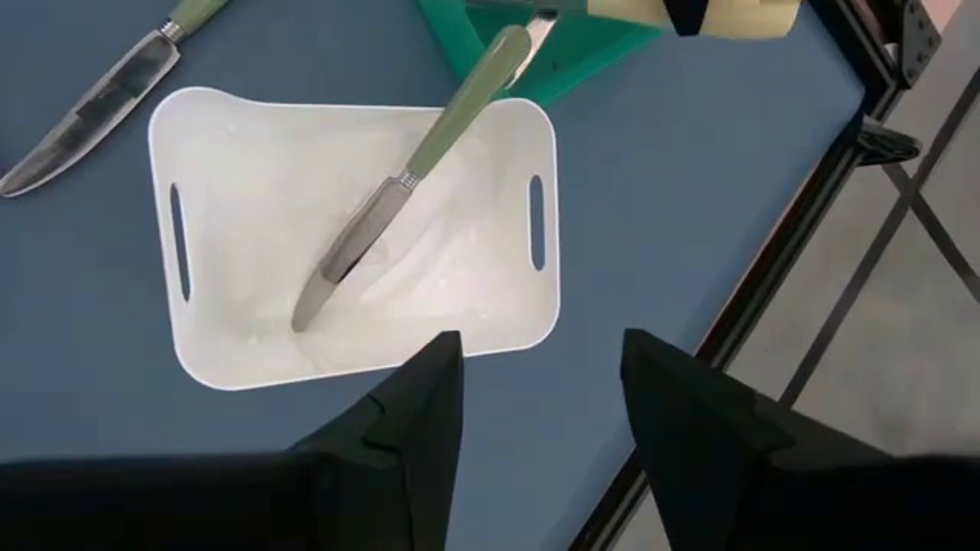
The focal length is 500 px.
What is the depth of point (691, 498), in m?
0.075
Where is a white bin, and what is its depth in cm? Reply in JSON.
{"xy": [230, 153], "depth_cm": 28.2}
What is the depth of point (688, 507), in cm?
7.6
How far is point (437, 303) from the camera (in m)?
0.343
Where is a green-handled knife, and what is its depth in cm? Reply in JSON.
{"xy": [408, 175], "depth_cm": 28.1}
